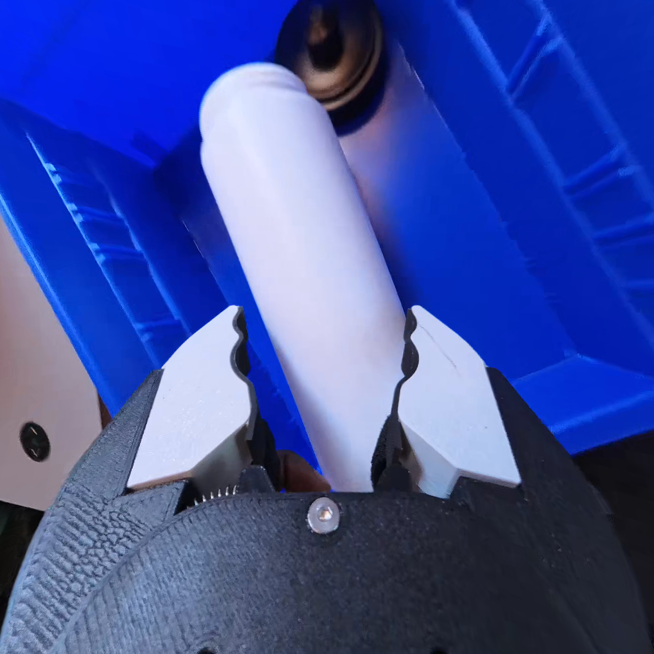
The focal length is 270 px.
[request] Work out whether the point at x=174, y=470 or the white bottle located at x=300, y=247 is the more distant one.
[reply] The white bottle located at x=300, y=247.
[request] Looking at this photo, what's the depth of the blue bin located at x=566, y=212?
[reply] 116 millimetres.
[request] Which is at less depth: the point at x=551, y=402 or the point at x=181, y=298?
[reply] The point at x=551, y=402.
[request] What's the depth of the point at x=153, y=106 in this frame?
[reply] 173 millimetres.
